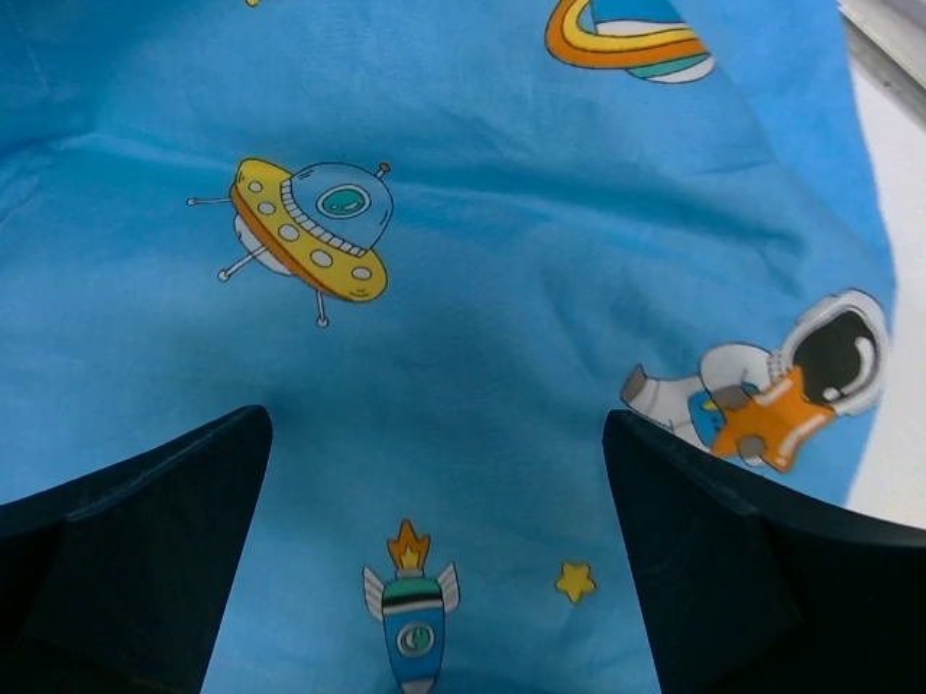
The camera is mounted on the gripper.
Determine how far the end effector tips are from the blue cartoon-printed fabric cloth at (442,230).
Approximately 5 cm.
